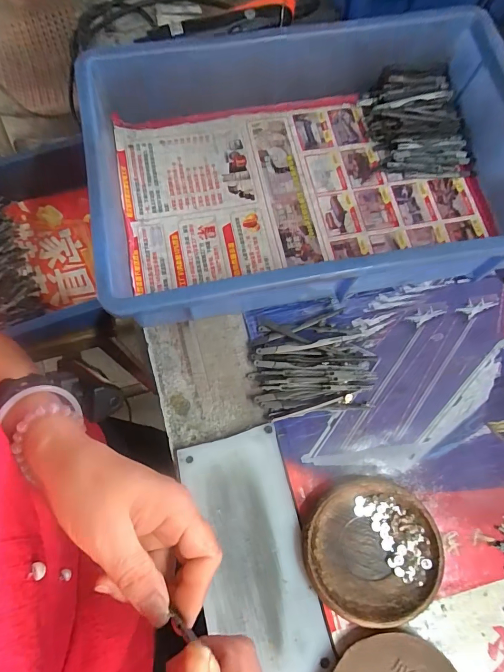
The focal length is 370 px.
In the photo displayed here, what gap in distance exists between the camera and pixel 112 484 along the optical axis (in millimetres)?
200

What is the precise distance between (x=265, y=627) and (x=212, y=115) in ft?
1.739

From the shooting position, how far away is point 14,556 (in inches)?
7.70

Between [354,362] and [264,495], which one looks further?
[354,362]

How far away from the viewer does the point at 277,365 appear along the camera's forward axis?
1.162ft

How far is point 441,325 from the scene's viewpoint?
0.398m

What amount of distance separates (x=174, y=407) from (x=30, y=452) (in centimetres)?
14.5

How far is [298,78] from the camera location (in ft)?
1.537

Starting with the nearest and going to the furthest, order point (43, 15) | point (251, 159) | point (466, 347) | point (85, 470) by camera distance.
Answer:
point (85, 470)
point (466, 347)
point (251, 159)
point (43, 15)

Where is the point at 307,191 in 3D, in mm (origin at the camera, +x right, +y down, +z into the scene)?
(62, -160, 446)

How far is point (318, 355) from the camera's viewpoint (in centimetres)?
35.5

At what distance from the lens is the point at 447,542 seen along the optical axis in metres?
0.319

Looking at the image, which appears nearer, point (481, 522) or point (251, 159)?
point (481, 522)

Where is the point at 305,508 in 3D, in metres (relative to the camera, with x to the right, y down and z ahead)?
(0.045, 0.151, 0.310)

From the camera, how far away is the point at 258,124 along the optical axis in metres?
0.470

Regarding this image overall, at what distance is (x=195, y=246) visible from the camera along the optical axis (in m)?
0.407

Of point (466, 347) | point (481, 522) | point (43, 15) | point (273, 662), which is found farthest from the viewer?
point (43, 15)

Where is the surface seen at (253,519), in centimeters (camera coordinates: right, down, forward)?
(0.1, 16.0, 30.7)

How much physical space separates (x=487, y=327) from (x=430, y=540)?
22.3 centimetres

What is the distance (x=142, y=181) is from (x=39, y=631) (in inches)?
16.36

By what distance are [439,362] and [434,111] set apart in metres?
0.295

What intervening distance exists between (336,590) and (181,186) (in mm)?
429

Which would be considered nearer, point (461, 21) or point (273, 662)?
point (273, 662)
